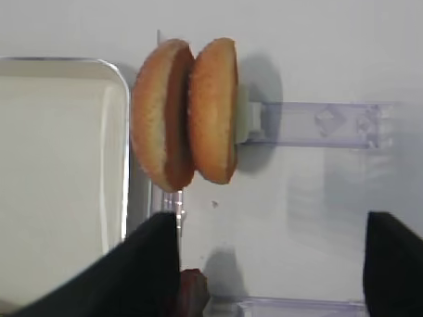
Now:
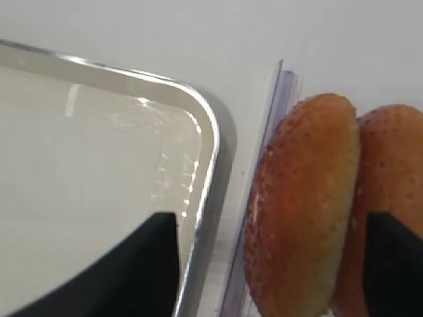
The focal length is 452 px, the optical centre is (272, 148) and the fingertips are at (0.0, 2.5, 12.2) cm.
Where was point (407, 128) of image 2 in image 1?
[213, 49]
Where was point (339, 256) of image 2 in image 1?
[162, 122]
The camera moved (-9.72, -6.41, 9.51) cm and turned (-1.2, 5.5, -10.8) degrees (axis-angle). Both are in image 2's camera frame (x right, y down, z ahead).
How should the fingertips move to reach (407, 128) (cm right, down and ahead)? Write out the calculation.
In image 1: (213, 49)
Lens distortion: small
Without the rotation = (213, 49) rotated by (1.2, -5.5, 10.8) degrees = (189, 24)
Disparity in x = 189 - 407 = -218 px
Pixels from centre = 189 - 272 = -83 px
Depth = (focal length × move right - pixels from centre × move ahead) / disparity = (452 × (-9.72) - (-83) × 9.51) / (-218) = (-4393.44 - (-789.33)) / (-218) = -3604.11 / (-218) = 16.5 cm
Right of the camera = (x - centre x) × depth / focal length = (407 - 272) × 16.5 / 452 = 4.9 cm
Down from the camera = (y - centre y) × depth / focal length = (128 - 148) × 16.5 / 452 = -0.7 cm
From the fingertips = (right, down, depth) - fingertips = (4.9, -0.7, 16.5) - (0.0, 2.5, 12.2) = (4.9, -3.2, 4.3) cm
Between the fingers? no
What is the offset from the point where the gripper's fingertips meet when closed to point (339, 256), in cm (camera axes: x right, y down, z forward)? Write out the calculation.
In image 1: (162, 122)
Lens distortion: small
Without the rotation = (162, 122) rotated by (1.2, -5.5, 10.8) degrees = (123, 87)
Disparity in x = 123 - 339 = -216 px
Pixels from centre = 123 - 272 = -149 px
Depth = (focal length × move right - pixels from centre × move ahead) / disparity = (452 × (-9.72) - (-149) × 9.51) / (-216) = (-4393.44 - (-1416.99)) / (-216) = -2976.45 / (-216) = 13.8 cm
Right of the camera = (x - centre x) × depth / focal length = (339 - 272) × 13.8 / 452 = 2.0 cm
Down from the camera = (y - centre y) × depth / focal length = (256 - 148) × 13.8 / 452 = 3.3 cm
From the fingertips = (right, down, depth) - fingertips = (2.0, 3.3, 13.8) - (0.0, 2.5, 12.2) = (2.0, 0.8, 1.6) cm
Between the fingers? maybe
